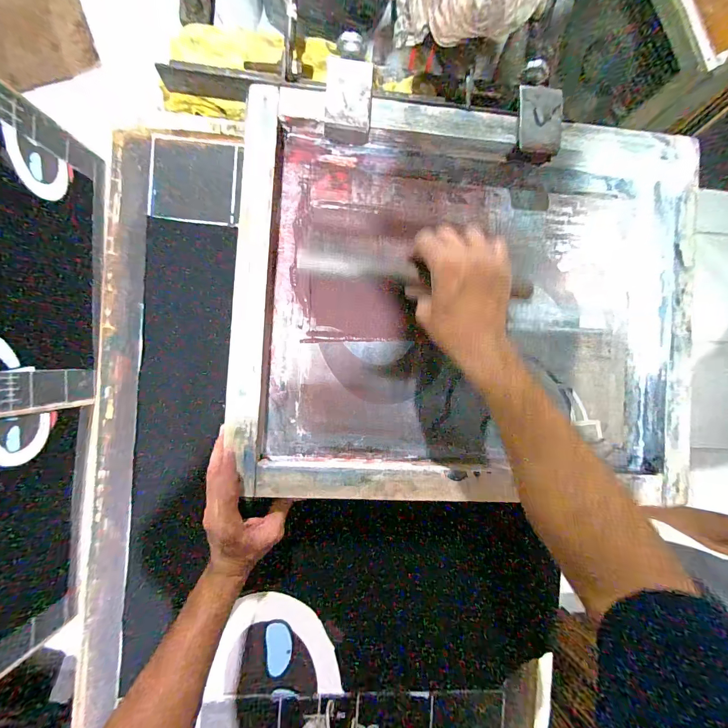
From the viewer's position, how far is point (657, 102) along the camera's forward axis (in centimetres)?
78.3

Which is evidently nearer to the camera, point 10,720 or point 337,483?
point 337,483

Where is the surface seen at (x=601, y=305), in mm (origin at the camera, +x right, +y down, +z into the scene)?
(323, -80, 470)

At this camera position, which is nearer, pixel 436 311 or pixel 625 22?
pixel 436 311

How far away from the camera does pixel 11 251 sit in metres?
0.891

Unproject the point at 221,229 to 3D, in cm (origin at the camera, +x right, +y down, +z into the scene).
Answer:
(-18.0, -17.1, 44.0)

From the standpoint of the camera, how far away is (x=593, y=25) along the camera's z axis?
85.8 cm

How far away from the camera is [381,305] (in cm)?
43.1

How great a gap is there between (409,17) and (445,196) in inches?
9.29

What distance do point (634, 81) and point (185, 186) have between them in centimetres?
105.4

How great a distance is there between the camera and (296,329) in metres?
0.427

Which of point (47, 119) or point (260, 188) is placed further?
point (47, 119)

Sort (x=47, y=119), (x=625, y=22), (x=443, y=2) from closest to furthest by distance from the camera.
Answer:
(x=443, y=2)
(x=625, y=22)
(x=47, y=119)

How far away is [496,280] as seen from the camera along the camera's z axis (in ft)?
1.047

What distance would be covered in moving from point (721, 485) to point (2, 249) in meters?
2.451

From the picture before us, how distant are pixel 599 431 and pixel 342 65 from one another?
0.552 m

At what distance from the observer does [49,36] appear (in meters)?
1.119

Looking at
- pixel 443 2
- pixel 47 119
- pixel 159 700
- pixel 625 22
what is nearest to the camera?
pixel 159 700

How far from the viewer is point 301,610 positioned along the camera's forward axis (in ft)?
1.500

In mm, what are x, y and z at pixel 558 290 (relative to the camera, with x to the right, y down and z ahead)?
(262, -98, 467)

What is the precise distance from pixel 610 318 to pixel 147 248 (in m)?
0.607

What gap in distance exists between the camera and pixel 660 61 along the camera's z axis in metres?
0.766

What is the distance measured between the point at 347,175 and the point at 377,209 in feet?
0.188
